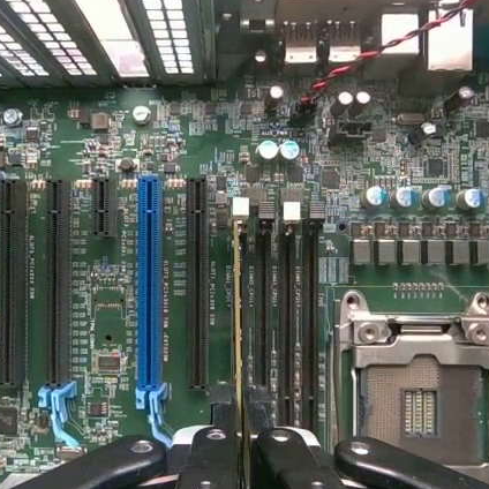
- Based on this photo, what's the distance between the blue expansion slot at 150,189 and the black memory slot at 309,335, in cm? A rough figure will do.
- 9 cm
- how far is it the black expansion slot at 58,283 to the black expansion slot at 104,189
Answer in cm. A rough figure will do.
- 4 cm
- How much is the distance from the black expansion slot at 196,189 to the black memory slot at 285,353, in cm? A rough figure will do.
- 8 cm
